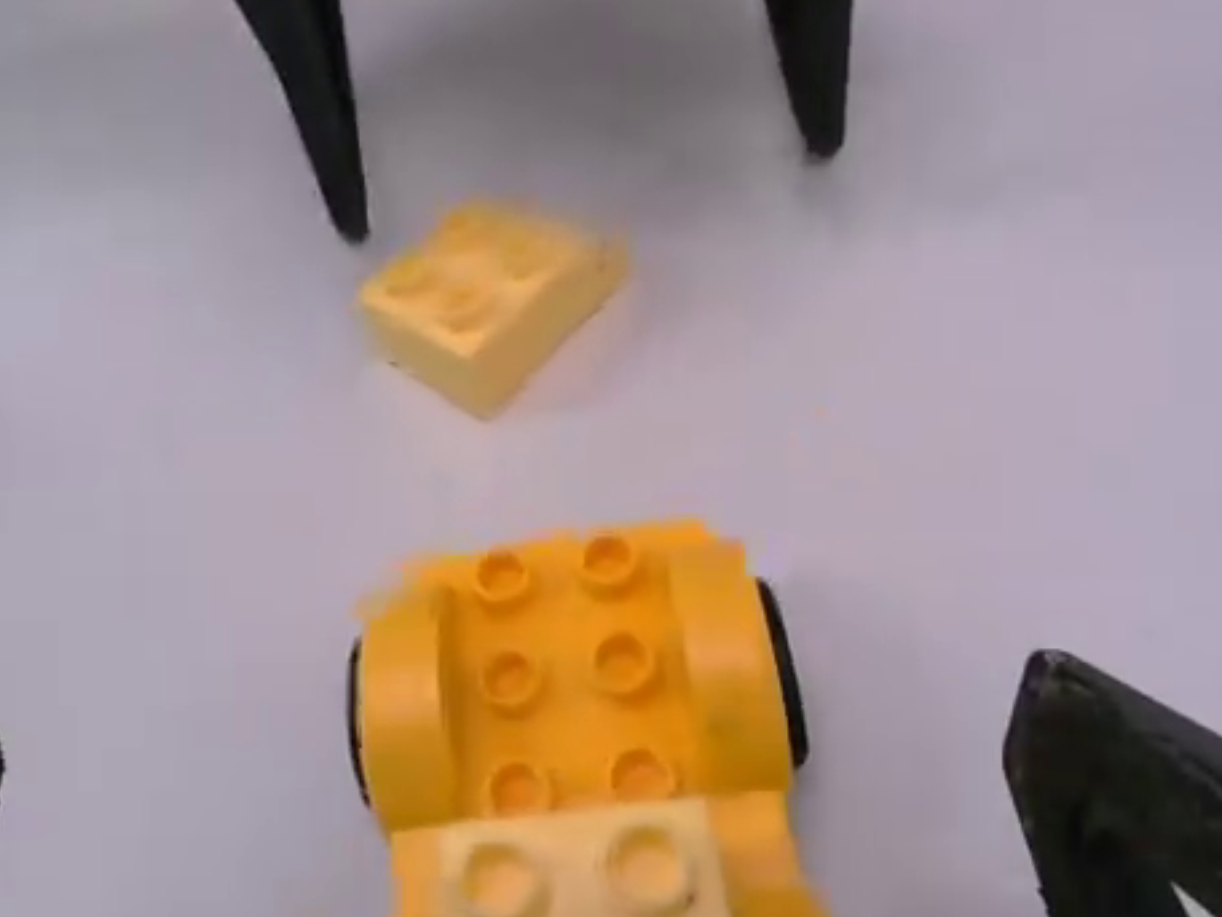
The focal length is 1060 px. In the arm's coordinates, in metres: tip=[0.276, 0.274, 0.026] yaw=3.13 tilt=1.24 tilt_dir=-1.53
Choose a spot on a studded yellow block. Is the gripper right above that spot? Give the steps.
Studded yellow block: pixel (483, 298)
Spot straight below the gripper: (544, 831)
Offset right in the picture ≈ -0.010 m
Offset up in the picture ≈ 0.105 m
Picture right, in the arm's axes = (cos(yaw), sin(yaw)) = (cos(3.13), sin(3.13)) = (-1.000, 0.012)
Picture up, in the arm's axes = (-sin(yaw), cos(yaw)) = (-0.012, -1.000)
Move = offset right · picture right + offset up · picture up = -0.010 · (-1.000, 0.012) + 0.105 · (-0.012, -1.000) = (0.009, -0.105) m
Goal = tip + move = (0.276, 0.274) + (0.009, -0.105) = (0.285, 0.169) m
Length of the move = √(0.009² + (-0.105)²) = 0.105 m
Lined up (within 0.02 m)? 0.105 ≥ 0.02, so no
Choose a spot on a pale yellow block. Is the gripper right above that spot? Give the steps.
Pale yellow block: pixel (615, 883)
Spot straight below the gripper: (544, 831)
Offset right in the picture ≈ 0.008 m
Offset up in the picture ≈ -0.006 m
Picture right, in the arm's axes = (cos(yaw), sin(yaw)) = (cos(3.13), sin(3.13)) = (-1.000, 0.012)
Picture up, in the arm's axes = (-sin(yaw), cos(yaw)) = (-0.012, -1.000)
Move = offset right · picture right + offset up · picture up = 0.008 · (-1.000, 0.012) + (-0.006) · (-0.012, -1.000) = (-0.008, 0.006) m
Goal = tip + move = (0.276, 0.274) + (-0.008, 0.006) = (0.268, 0.280) m
Length of the move = √((-0.008)² + 0.006²) = 0.010 m
Lined up (within 0.02 m)? 0.010 < 0.02, so yes
